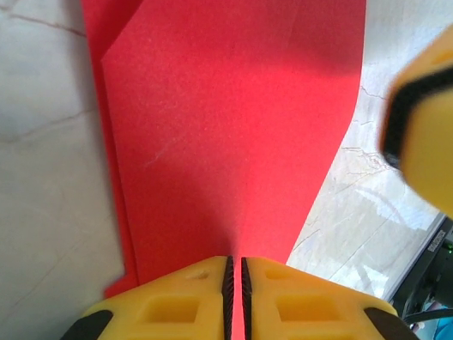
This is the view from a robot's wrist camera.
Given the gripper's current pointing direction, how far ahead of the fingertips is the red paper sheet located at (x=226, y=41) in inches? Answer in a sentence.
Along where the gripper points, the separation between its tips and the red paper sheet is 0.2 inches.
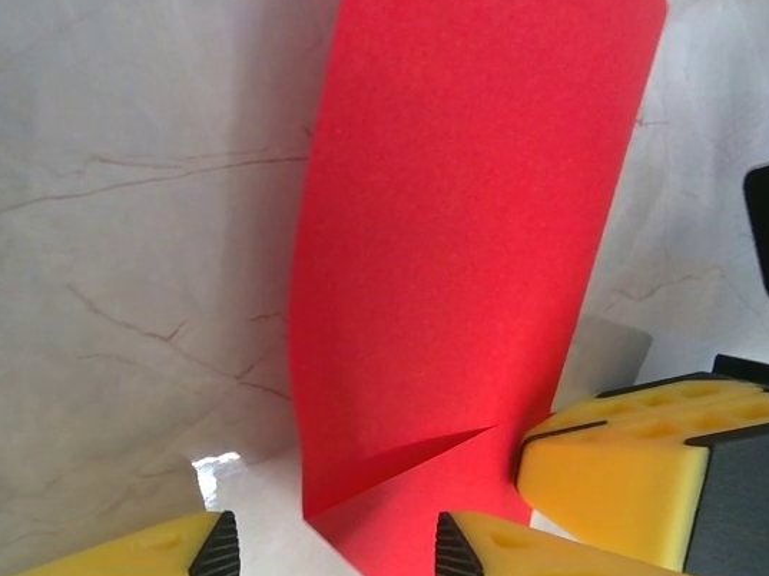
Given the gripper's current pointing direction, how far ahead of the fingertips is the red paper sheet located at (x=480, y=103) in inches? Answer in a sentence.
Along where the gripper points, the separation between its tips and the red paper sheet is 1.7 inches.
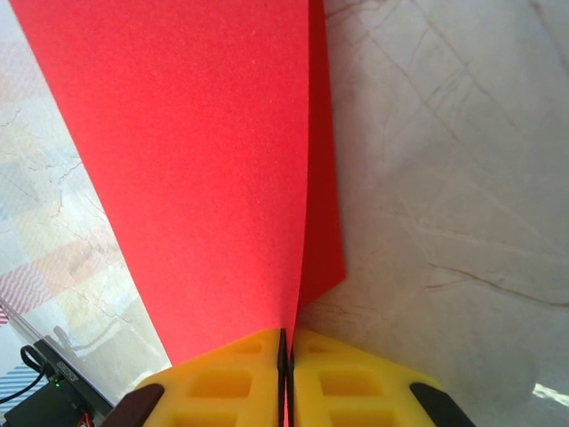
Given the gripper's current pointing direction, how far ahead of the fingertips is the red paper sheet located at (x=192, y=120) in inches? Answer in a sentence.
Along where the gripper points, the separation between its tips and the red paper sheet located at (x=192, y=120) is 0.7 inches.
